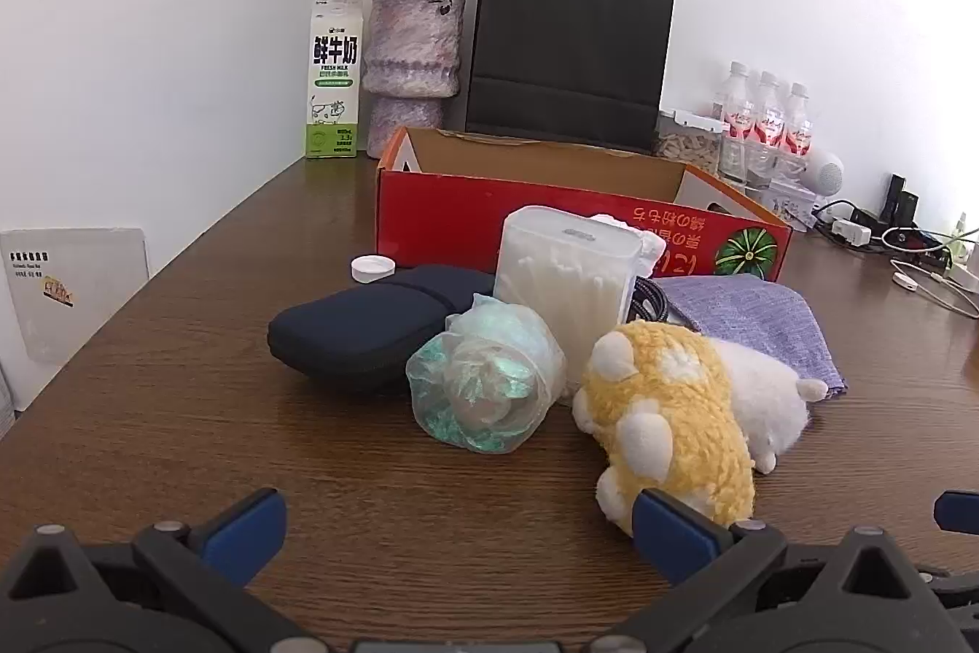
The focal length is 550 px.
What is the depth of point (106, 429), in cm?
21.4
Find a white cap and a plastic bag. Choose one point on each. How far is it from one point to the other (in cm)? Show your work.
White cap: pixel (364, 263), depth ≈ 36.8 cm
Plastic bag: pixel (490, 375), depth ≈ 20.7 cm
Offset in the image plane ≈ 10.5 cm
Depth offset = 36.8 - 20.7 = 16.1 cm
Total distance = √(offset in the image plane² + depth offset²) = √(10.5² + 16.1²) = 19.2 cm
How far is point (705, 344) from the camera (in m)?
0.213
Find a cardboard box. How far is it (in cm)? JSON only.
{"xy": [450, 191], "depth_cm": 35.8}
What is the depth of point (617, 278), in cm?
22.6
